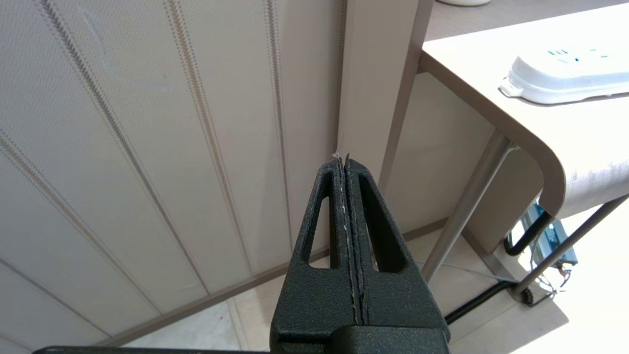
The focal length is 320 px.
Prompt: Of the two, point column 136, row 121 and point column 120, row 224, which one is farther back?
Response: point column 120, row 224

Prompt: Estimate depth: point column 227, row 207. Round it.
Response: 66 cm

Prompt: what is distance of point column 313, row 42 to the camera
Round it.
Response: 49 cm

Prompt: Need depth of point column 240, row 229 from the camera. Round it.
Response: 72 cm

Prompt: Please report the distance between the lens and point column 143, row 260. Round it.
Response: 65 cm

Prompt: the camera and point column 20, row 254 more than 23 cm apart?
Response: yep

Prompt: What is the true 3D distance from point column 136, row 121 to point column 143, row 260? Round it.
Response: 33 cm

